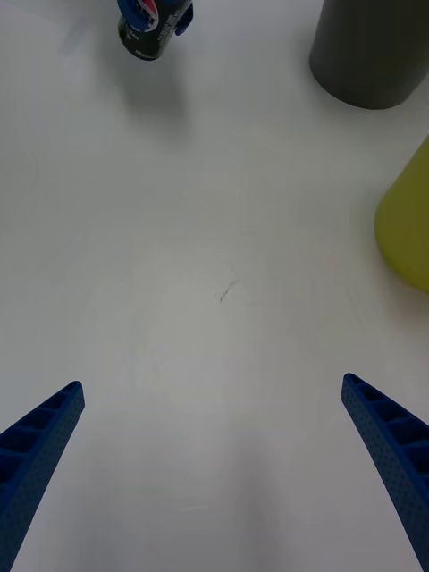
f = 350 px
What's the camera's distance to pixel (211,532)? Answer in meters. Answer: about 0.272 meters
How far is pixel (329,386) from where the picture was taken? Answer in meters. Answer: about 0.331 meters
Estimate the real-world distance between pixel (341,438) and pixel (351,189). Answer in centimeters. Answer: about 28.5 centimeters
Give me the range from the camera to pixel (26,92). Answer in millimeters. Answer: about 416 millimeters
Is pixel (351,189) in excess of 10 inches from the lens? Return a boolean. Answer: true
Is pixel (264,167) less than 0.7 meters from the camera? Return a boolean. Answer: true
